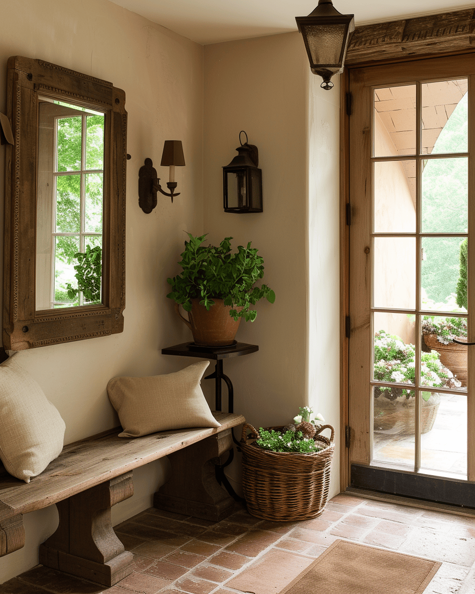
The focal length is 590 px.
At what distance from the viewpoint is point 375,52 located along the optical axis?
3.24 metres

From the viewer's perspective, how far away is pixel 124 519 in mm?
3100

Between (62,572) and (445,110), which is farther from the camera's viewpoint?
(445,110)

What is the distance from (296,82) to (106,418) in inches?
79.7

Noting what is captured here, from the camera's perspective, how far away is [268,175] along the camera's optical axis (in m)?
3.32

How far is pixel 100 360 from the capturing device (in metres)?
2.88

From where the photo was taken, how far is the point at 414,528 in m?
3.00

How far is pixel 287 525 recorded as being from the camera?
9.99 feet

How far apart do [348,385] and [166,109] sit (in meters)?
1.90

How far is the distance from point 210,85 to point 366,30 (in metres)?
0.93

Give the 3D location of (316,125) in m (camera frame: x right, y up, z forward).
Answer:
(0.44, 0.94, 3.26)

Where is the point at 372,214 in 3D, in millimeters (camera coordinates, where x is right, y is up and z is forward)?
(789, 483, 3463)

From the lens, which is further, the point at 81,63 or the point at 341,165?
the point at 341,165

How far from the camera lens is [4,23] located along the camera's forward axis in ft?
7.70

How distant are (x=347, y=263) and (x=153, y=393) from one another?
1416 millimetres

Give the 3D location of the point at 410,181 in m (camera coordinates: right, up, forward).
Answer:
(0.97, 0.65, 3.34)

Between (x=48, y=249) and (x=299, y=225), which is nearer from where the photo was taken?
(x=48, y=249)

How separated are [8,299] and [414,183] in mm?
2224

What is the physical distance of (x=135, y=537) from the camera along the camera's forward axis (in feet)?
9.53

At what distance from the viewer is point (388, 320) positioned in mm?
3438

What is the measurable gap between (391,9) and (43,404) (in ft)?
8.16
